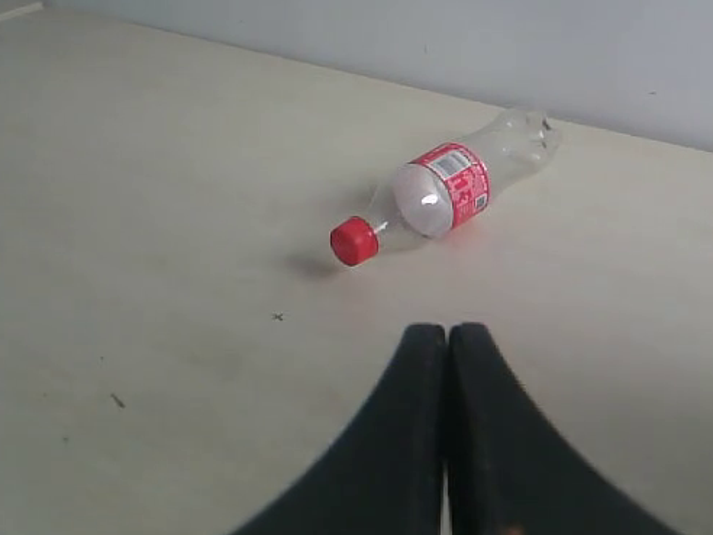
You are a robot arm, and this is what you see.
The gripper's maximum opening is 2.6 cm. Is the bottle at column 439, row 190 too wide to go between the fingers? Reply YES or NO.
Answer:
YES.
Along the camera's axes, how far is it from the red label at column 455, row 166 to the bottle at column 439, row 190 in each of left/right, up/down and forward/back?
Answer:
Left by 1.2 cm, then down by 1.9 cm, then back by 1.5 cm.
